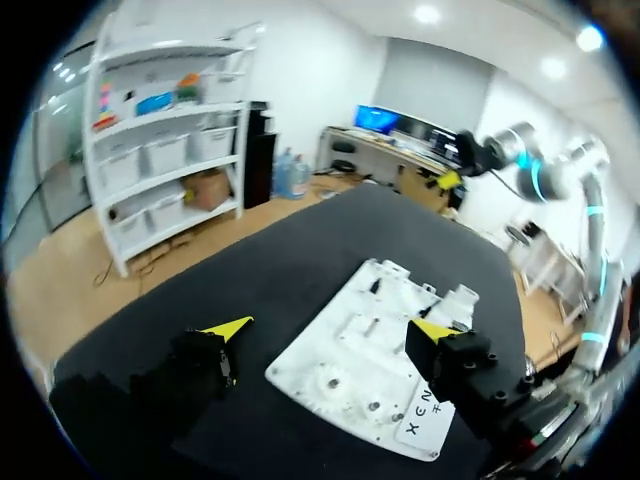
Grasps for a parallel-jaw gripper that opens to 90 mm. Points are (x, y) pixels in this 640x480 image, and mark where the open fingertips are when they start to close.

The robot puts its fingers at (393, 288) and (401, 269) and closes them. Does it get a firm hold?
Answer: Yes

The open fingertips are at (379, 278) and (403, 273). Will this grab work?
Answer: Yes

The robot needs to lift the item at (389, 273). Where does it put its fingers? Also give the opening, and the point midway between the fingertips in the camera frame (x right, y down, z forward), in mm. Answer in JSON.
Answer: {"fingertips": [[376, 261], [408, 290]], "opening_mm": 88, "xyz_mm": [120, 60, 393]}

